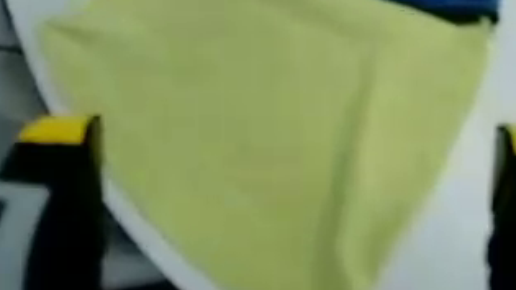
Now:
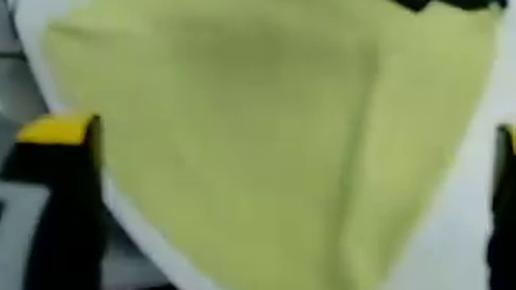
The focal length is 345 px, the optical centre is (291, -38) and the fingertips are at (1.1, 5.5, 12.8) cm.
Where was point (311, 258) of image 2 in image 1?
[306, 258]
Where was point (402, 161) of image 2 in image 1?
[394, 165]
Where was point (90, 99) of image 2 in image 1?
[89, 99]
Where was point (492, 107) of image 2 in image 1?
[481, 117]
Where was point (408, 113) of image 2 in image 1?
[401, 120]
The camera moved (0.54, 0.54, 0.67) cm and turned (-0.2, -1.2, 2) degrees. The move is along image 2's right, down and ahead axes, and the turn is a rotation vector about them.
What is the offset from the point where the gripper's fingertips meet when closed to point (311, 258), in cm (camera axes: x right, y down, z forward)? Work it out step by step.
Same point in image 1: (306, 258)
Lens distortion: too large to triangulate
Depth ~ 12.7 cm
Right of the camera ~ 1.0 cm
Down from the camera ~ 15.1 cm
From the fingertips = (right, down, depth) - fingertips = (1.0, 15.1, 12.7) - (1.1, 5.5, 12.8) = (-0.1, 9.6, -0.1) cm
Between the fingers? no
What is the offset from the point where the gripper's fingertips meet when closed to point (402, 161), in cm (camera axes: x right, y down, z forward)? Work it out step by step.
Same point in image 1: (394, 165)
Lens distortion: too large to triangulate
Depth ~ 16.0 cm
Right of the camera ~ 6.1 cm
Down from the camera ~ 11.0 cm
From the fingertips = (right, down, depth) - fingertips = (6.1, 11.0, 16.0) - (1.1, 5.5, 12.8) = (5.0, 5.5, 3.2) cm
Between the fingers? no
